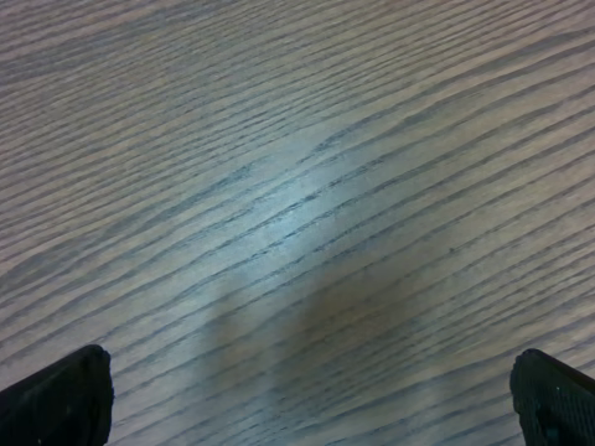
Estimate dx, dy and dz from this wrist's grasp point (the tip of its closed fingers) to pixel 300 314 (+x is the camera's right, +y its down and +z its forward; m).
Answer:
(-0.004, 0.007, 0.088)

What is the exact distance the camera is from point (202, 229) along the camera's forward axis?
18.9 cm

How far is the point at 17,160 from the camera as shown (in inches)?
7.80

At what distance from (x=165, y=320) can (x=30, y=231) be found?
77 millimetres

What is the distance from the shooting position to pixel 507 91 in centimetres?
18.6

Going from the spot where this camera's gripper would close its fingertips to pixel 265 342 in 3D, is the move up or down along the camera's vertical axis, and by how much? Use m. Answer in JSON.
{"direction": "down", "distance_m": 0.020}

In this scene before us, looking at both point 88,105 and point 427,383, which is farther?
point 88,105

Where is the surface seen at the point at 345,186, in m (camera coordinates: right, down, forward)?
(0.023, -0.017, 0.187)

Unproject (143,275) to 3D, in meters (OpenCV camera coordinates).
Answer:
(-0.071, 0.024, 0.189)

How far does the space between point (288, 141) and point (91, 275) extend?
0.110 metres

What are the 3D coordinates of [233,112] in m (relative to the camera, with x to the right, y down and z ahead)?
(-0.030, -0.053, 0.193)

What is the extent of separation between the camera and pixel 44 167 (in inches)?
7.75

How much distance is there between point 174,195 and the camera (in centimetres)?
19.2

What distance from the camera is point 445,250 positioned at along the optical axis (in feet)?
0.594

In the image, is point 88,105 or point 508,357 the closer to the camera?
point 508,357

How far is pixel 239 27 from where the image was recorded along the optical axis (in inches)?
7.75

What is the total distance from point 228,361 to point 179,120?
11.4cm

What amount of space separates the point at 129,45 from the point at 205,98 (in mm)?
47

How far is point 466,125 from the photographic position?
7.30 inches

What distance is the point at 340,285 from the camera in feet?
0.600

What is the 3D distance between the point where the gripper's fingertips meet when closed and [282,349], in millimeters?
91

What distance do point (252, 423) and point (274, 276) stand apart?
0.065 m

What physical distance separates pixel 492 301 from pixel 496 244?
0.026 metres

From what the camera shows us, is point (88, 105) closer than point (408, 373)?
No

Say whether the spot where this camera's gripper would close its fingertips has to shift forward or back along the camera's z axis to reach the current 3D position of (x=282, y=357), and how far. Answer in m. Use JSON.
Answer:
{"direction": "forward", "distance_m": 0.087}
